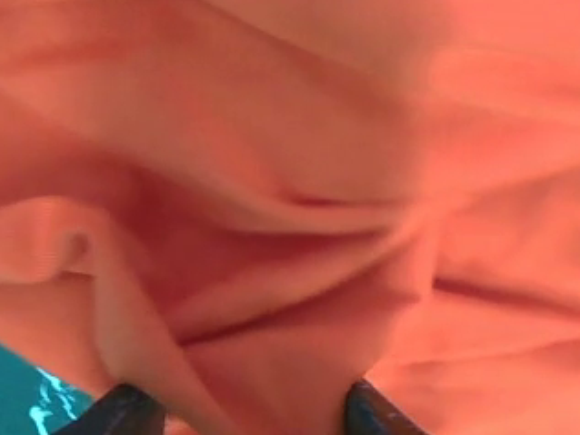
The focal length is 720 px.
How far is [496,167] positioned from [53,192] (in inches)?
3.18

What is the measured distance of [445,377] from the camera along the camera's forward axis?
0.512ft

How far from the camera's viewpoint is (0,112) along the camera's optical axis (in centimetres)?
12.8

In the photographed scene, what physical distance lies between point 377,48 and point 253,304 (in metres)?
0.050

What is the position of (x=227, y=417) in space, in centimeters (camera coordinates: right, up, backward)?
(-1.2, -3.9, -13.4)

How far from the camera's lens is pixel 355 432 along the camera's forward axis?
0.120m

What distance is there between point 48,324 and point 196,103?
52 millimetres

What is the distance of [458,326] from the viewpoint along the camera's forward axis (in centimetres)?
15.0

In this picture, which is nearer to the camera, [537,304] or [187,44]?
[187,44]

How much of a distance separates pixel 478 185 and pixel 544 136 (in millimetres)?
14

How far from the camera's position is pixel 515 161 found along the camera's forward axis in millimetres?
135

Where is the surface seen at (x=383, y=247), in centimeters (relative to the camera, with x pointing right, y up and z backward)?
(1.7, -0.6, -13.3)

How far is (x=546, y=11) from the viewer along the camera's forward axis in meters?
0.121

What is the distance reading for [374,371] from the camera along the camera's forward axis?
0.504 ft

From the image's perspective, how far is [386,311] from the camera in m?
0.136

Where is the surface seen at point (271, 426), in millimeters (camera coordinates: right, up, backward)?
(-4, -41, -136)

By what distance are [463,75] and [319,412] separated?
67mm

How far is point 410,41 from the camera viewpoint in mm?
120

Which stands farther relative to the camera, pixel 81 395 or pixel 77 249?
pixel 81 395

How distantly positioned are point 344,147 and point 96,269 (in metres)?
0.050

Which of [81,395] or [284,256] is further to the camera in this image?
[81,395]
